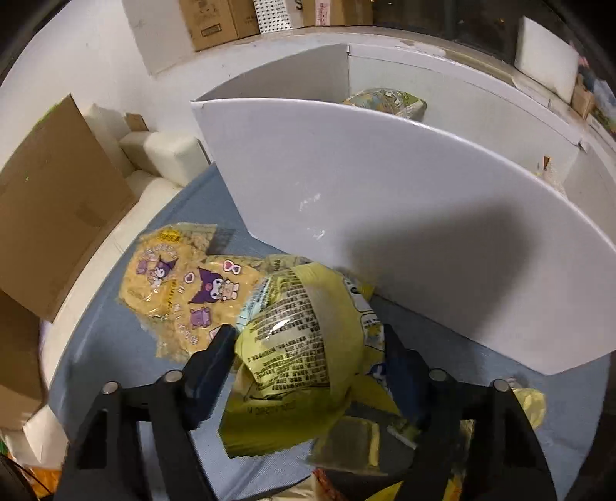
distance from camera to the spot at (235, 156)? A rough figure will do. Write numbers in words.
eleven centimetres
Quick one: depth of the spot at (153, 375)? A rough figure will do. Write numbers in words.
fourteen centimetres
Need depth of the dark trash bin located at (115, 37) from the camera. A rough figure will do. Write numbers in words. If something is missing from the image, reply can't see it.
can't see it
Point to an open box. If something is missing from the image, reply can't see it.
(384, 200)
